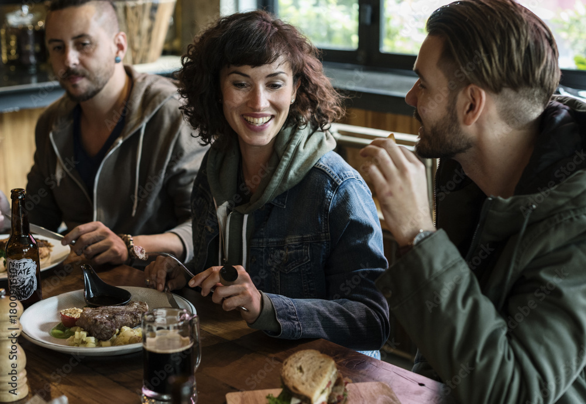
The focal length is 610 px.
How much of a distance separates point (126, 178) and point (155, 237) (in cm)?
36

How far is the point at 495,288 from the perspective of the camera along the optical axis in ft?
3.42

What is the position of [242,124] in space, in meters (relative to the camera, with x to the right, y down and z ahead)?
(-0.13, -0.20, 1.60)

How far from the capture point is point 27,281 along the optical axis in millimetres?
1322

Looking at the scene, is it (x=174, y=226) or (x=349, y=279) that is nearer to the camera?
(x=349, y=279)

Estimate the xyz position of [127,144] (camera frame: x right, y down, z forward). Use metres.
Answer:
(-0.60, -0.21, 2.21)

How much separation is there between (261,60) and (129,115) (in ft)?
2.81

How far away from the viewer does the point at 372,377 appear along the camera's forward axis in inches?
40.9

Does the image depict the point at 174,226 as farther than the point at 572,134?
Yes

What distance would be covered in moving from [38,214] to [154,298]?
121 cm

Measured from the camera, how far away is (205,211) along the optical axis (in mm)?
1716

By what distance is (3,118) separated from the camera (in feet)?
10.7

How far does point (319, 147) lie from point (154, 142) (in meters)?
0.86

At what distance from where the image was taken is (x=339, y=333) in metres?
1.29

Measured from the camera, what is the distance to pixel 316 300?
4.34 ft

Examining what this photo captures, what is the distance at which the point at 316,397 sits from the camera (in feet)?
2.93

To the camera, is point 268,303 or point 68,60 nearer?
point 268,303

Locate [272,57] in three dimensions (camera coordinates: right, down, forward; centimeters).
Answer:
(-5, -36, 152)

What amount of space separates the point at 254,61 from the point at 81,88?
1.03 m

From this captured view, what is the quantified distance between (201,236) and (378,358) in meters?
0.59

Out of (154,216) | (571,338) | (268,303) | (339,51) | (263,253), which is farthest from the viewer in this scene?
(339,51)

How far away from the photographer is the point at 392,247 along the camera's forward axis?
8.00 ft

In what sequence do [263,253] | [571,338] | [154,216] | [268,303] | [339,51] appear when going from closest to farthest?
[571,338]
[268,303]
[263,253]
[154,216]
[339,51]
